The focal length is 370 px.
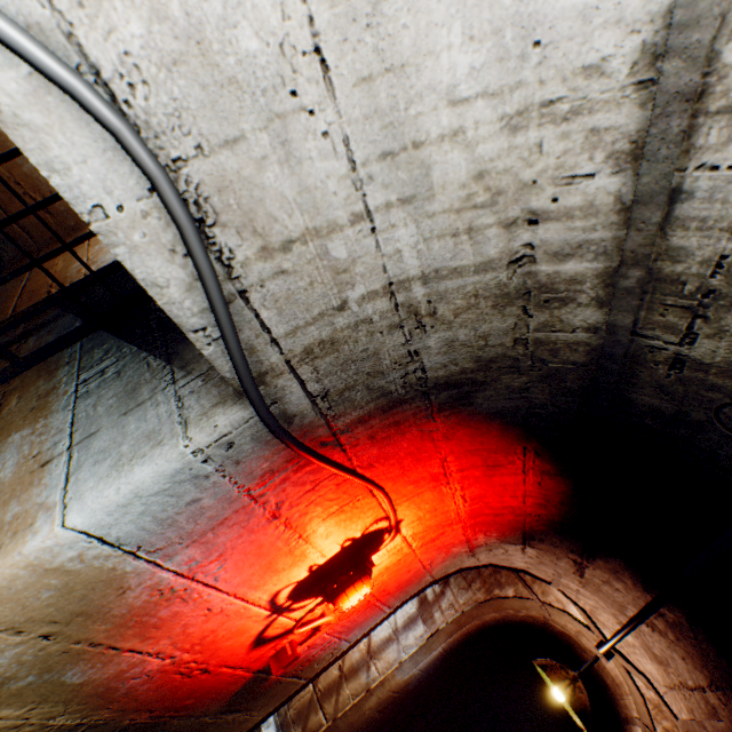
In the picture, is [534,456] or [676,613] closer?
[534,456]

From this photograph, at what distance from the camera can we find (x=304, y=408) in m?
1.08

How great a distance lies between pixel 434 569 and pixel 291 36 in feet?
8.65

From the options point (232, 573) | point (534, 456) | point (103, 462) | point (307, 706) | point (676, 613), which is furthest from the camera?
point (307, 706)

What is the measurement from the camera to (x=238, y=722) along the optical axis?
213cm

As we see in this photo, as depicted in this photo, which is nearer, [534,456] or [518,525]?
[534,456]

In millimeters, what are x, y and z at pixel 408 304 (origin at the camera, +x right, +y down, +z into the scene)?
(110, -156, 935)

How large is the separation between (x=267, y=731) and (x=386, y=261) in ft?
16.2

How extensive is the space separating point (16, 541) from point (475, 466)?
1489mm

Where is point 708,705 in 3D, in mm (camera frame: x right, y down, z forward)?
(1611, 1595, 1722)

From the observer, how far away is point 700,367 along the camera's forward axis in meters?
0.84

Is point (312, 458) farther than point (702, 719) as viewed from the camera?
No

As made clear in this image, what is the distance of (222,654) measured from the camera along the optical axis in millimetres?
1623

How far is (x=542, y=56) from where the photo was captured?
0.57 metres

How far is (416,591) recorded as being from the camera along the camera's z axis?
2551 mm

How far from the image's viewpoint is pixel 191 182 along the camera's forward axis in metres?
0.64

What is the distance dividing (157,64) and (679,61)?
743mm

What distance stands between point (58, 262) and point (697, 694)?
577 cm

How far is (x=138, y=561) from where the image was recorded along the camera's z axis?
1080mm

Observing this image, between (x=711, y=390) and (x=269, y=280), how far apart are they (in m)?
1.06

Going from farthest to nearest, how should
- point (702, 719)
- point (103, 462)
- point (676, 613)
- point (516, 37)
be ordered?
1. point (702, 719)
2. point (676, 613)
3. point (103, 462)
4. point (516, 37)

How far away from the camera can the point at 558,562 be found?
2213 mm

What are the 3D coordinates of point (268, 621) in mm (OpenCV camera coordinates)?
(-447, 1170, 1675)
